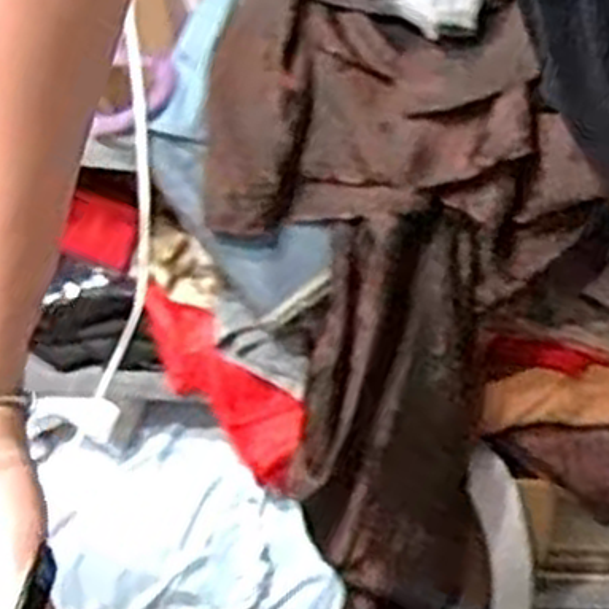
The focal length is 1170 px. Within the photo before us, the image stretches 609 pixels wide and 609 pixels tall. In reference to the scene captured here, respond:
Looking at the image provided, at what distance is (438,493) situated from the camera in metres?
1.164

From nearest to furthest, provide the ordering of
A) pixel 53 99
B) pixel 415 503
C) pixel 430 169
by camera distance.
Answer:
pixel 53 99 → pixel 430 169 → pixel 415 503

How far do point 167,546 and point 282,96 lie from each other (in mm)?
465

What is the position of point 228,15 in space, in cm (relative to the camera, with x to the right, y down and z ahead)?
(-7.1, -26.9, 106.6)

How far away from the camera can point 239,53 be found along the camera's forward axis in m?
1.051

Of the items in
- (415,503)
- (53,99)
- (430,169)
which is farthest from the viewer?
(415,503)

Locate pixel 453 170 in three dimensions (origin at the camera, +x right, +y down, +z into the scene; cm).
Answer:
(13.2, -11.8, 102.7)

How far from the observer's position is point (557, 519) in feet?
4.127

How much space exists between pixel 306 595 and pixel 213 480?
0.145 meters

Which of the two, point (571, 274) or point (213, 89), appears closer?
point (213, 89)

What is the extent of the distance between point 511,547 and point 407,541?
0.482ft

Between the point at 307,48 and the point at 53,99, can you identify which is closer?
the point at 53,99

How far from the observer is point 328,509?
1.130 metres

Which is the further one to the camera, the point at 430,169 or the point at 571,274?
the point at 571,274

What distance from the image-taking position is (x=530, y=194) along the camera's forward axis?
103.9 cm

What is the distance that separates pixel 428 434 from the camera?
1.130 metres

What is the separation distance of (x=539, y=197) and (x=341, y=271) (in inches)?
7.59

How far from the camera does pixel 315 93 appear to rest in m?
1.057

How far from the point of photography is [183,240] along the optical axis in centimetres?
120.2

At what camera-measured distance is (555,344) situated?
1.208 meters

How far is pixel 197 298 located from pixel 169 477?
18.7 centimetres

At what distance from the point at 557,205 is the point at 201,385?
389mm

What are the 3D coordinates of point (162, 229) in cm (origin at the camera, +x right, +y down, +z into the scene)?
(-14.2, -7.5, 116.3)
